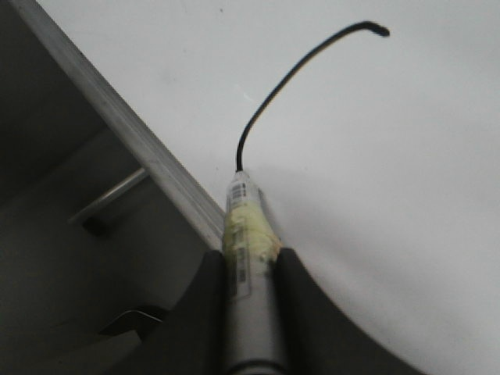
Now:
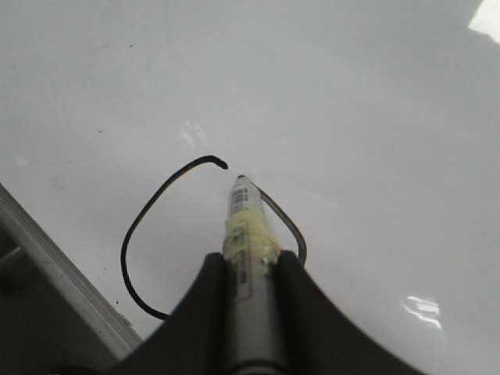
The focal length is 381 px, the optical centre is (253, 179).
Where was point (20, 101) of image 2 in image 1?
out of view
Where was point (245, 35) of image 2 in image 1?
out of view
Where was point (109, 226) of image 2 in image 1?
[224, 118]
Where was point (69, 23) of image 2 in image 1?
out of view
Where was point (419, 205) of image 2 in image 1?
out of view
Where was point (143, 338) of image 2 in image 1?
[258, 249]
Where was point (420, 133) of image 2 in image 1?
out of view
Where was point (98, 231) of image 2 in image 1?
[210, 125]
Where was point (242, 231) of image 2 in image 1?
moved
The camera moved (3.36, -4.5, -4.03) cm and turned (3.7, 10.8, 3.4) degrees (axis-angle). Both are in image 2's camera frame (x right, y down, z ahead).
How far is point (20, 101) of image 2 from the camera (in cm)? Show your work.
Same point in image 1: out of view, so can't triangulate
Estimated depth ≈ 25.6 cm
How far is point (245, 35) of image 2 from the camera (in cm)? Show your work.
Same point in image 1: out of view, so can't triangulate
Estimated depth ≈ 19.6 cm
